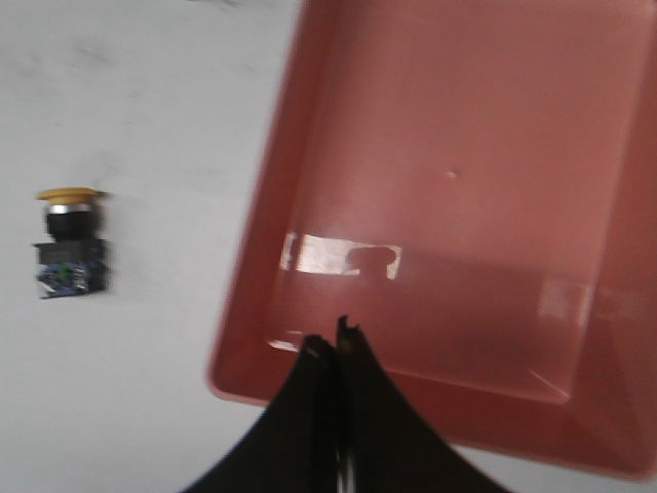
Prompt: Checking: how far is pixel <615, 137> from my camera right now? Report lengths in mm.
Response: 355 millimetres.

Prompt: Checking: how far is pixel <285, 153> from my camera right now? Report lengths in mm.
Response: 304 millimetres.

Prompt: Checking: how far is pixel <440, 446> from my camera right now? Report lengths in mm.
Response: 71 millimetres.

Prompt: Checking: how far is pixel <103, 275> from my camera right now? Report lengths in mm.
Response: 379 millimetres.

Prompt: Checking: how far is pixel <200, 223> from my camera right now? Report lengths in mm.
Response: 379 millimetres.

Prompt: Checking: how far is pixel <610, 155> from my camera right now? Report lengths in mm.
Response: 356 millimetres.

